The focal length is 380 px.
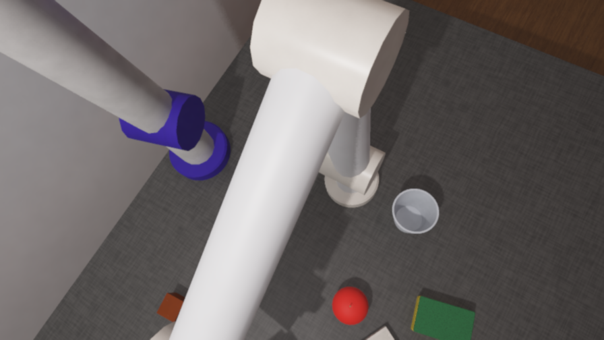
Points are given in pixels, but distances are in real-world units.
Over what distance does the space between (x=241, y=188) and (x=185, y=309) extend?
0.12 m

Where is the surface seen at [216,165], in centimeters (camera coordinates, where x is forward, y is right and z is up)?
(83.7, -18.7, 1.0)

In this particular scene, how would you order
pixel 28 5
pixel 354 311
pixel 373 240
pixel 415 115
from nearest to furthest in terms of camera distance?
pixel 28 5 < pixel 354 311 < pixel 373 240 < pixel 415 115

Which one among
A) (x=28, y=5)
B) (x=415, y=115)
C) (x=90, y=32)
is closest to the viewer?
(x=28, y=5)

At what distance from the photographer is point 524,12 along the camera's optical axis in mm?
1810

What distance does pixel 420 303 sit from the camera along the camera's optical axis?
2.317 ft

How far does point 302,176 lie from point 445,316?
0.54 metres

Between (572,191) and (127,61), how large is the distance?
0.84 meters

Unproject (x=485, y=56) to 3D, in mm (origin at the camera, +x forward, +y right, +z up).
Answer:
(872, 417, 259)

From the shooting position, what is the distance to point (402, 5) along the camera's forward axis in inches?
36.96

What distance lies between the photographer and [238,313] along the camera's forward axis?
324 millimetres

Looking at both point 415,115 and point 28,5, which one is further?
point 415,115

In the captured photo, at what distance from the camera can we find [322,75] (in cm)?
27.1

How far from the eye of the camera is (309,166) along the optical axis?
0.982ft

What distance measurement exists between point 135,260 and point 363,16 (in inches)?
30.07

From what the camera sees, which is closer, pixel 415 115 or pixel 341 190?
pixel 341 190

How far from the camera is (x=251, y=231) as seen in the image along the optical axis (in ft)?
0.99

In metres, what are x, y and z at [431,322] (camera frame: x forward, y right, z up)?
(0.695, 0.236, -0.276)

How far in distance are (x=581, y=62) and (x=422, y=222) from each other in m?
1.49

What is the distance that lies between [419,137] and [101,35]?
71.5 centimetres

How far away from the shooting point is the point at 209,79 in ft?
4.02

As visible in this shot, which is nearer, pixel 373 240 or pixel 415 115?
pixel 373 240

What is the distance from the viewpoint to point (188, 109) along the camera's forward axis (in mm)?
672
